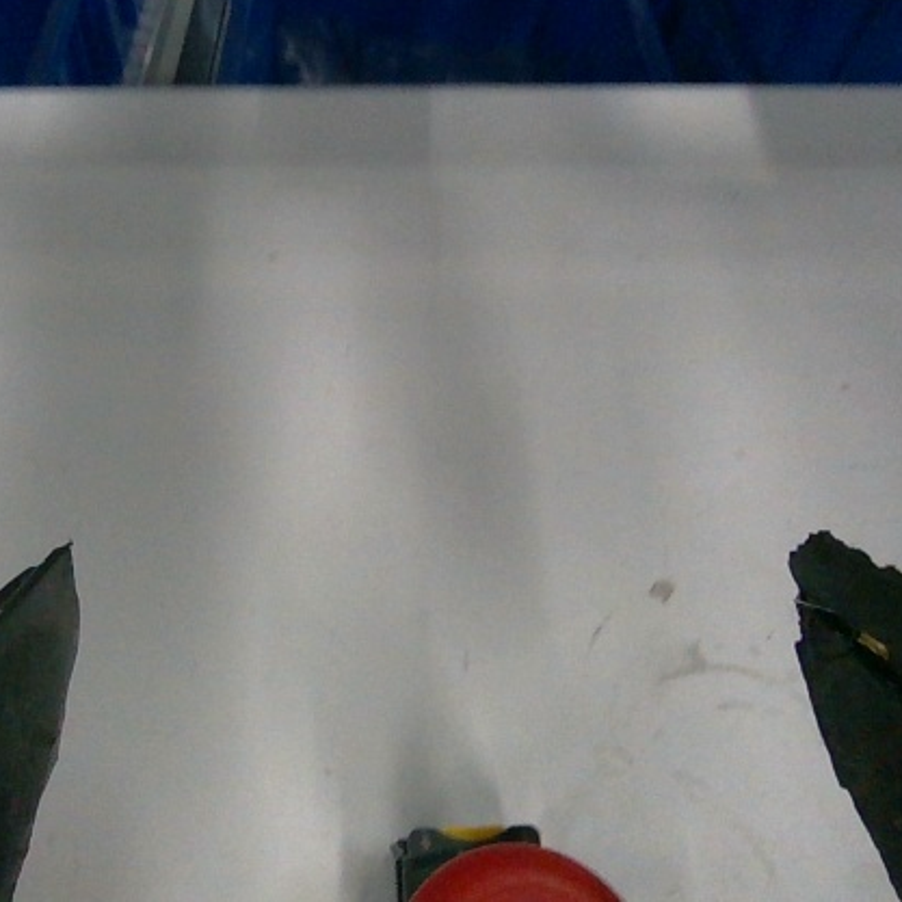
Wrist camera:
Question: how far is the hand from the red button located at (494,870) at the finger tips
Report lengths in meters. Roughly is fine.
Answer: Approximately 0.05 m.

